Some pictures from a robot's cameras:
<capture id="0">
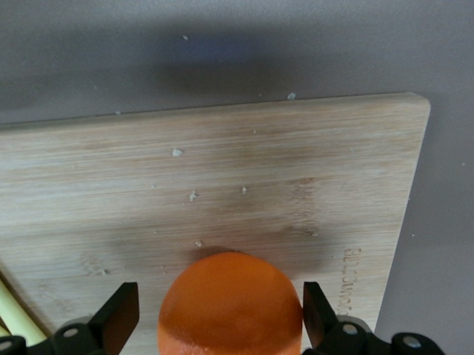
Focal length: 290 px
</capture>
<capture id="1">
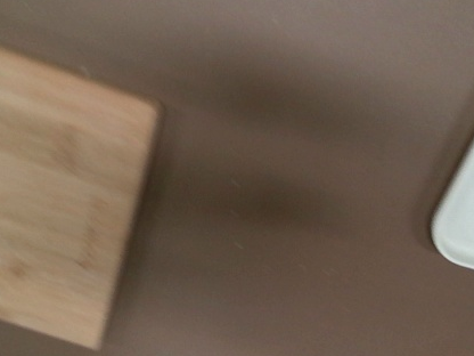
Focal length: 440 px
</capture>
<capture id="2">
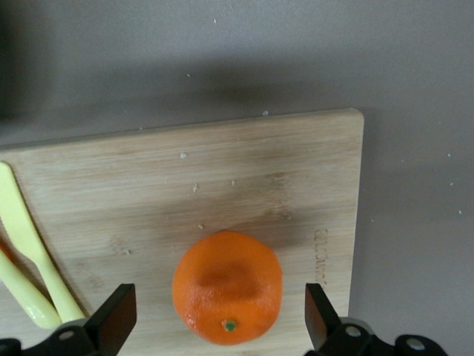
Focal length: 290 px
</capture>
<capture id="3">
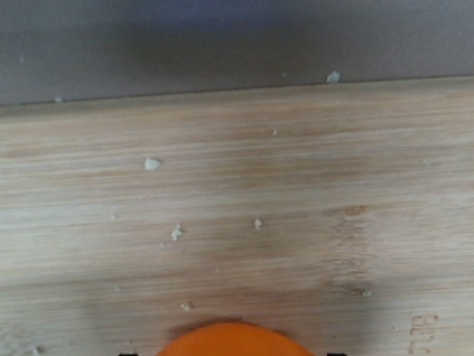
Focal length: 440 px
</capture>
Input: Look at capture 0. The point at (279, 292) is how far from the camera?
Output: about 13.6 cm
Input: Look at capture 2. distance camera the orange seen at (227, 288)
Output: about 16.9 cm
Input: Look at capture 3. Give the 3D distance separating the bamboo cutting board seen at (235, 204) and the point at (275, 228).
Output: about 1.6 cm
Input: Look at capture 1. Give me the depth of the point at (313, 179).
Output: about 33.4 cm
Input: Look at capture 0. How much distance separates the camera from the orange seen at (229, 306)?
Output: about 12.6 cm
